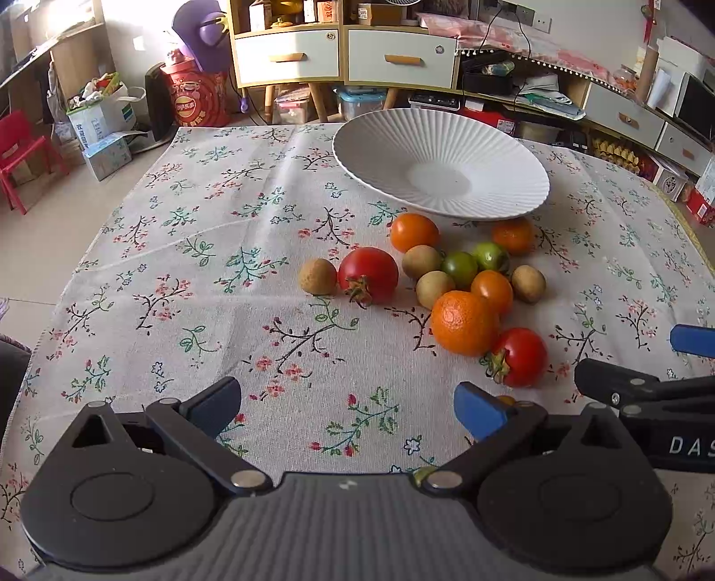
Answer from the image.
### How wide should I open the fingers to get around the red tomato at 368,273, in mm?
Something like 39 mm.

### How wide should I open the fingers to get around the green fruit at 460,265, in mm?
Something like 25 mm.

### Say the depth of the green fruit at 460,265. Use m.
Maybe 0.220 m.

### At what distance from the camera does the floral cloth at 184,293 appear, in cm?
The floral cloth at 184,293 sits about 23.4 cm away.

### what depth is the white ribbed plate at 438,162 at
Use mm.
I'd estimate 325 mm.

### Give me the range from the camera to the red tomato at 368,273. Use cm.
Depth: 20.5 cm.

